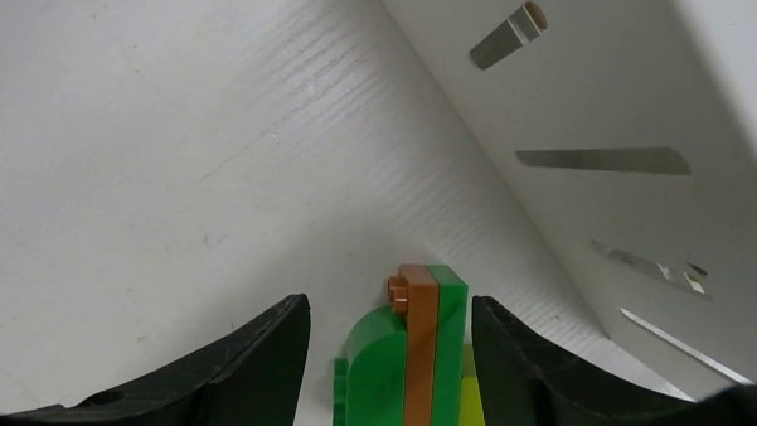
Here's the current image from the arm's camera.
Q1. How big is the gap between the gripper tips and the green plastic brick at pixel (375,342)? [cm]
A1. 1.8 centimeters

